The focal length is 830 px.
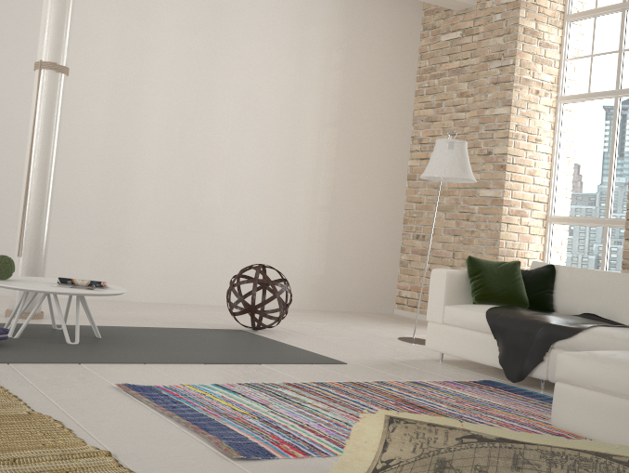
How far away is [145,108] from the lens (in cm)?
801

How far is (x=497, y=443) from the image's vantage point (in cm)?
297

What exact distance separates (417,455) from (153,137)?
5.70m

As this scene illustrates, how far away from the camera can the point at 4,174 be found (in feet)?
24.0

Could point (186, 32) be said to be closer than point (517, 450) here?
No

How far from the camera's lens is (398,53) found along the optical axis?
31.8 feet

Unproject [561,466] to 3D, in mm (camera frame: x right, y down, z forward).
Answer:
(827, 771, 2884)

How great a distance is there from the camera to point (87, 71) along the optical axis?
302 inches

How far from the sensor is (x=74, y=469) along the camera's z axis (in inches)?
104

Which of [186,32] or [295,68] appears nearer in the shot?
[186,32]

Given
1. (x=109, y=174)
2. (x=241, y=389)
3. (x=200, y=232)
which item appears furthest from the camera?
(x=200, y=232)

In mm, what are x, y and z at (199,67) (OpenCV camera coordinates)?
(-1169, -1722, 8305)

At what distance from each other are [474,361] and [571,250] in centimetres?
333

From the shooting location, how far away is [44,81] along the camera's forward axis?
236 inches

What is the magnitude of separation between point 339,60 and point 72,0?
149 inches

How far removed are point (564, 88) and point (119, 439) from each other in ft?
23.3

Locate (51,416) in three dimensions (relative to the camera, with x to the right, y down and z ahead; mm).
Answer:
(-1054, 720, 3292)

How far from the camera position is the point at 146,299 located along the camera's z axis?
26.7 feet

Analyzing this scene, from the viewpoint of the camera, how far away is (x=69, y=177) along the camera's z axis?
7639mm

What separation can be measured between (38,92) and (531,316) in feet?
12.6

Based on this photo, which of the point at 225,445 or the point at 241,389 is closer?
the point at 225,445

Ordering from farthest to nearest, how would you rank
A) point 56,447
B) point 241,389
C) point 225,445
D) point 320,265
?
1. point 320,265
2. point 241,389
3. point 225,445
4. point 56,447

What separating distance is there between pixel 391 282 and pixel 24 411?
680 cm
